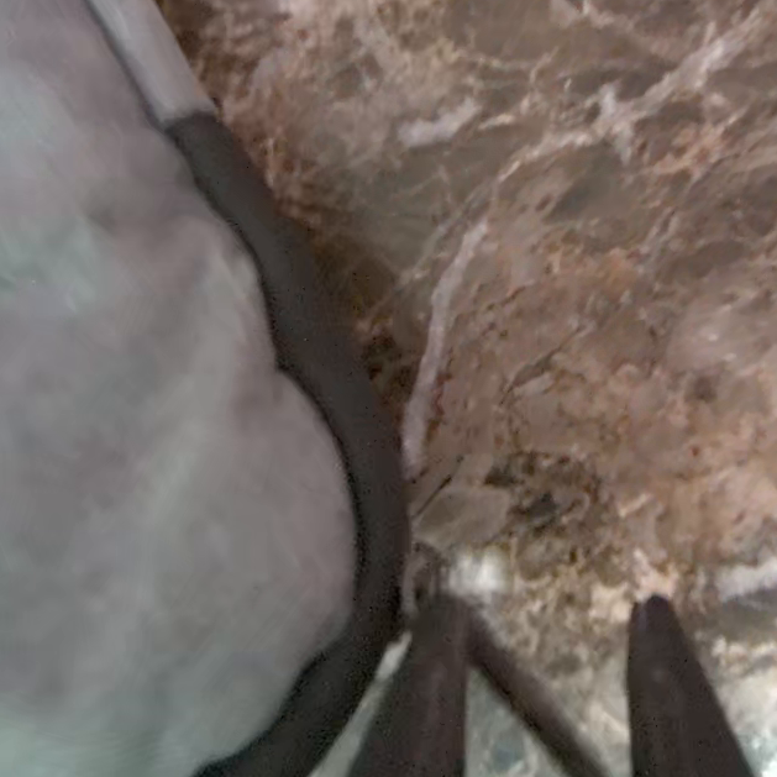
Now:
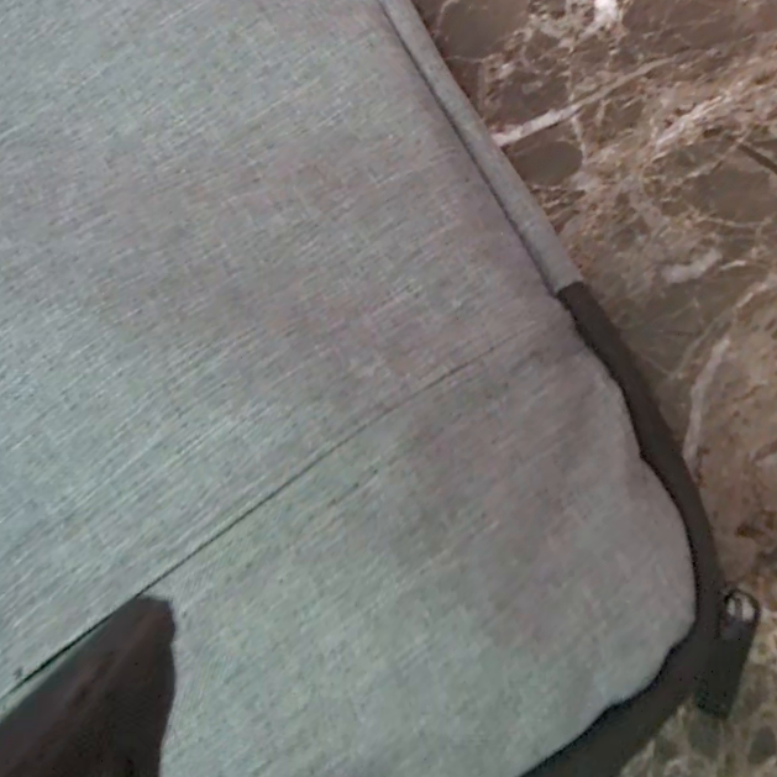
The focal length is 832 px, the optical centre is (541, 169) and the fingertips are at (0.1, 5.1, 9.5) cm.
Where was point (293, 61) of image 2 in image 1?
out of view
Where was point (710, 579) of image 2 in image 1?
[383, 548]
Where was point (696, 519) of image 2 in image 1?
[372, 462]
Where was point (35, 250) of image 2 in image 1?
out of view
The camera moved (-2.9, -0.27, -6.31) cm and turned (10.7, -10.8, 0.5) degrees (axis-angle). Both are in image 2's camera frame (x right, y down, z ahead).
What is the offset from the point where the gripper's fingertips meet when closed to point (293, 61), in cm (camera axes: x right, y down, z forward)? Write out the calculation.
In image 1: out of view, so can't triangulate
Depth ≈ 21.8 cm
Right of the camera = (x − centre x) × depth ÷ focal length = (293 − 541) × 21.8 ÷ 832 = -6.5 cm
Down from the camera = (y − centre y) × depth ÷ focal length = (61 − 169) × 21.8 ÷ 832 = -2.8 cm
Offset = (right, down, depth) − fingertips = (-6.5, -2.8, 21.8) − (0.1, 5.1, 9.5) = (-6.6, -7.9, 12.3) cm
Between the fingers? no
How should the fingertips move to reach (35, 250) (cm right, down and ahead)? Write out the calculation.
In image 1: out of view, so can't triangulate
Depth ≈ 21.3 cm
Right of the camera ≈ -13.0 cm
Down from the camera ≈ 1.9 cm
Offset = (right, down, depth) − fingertips = (-13.0, 1.9, 21.3) − (0.1, 5.1, 9.5) = (-13.1, -3.2, 11.8) cm
Between the fingers? no
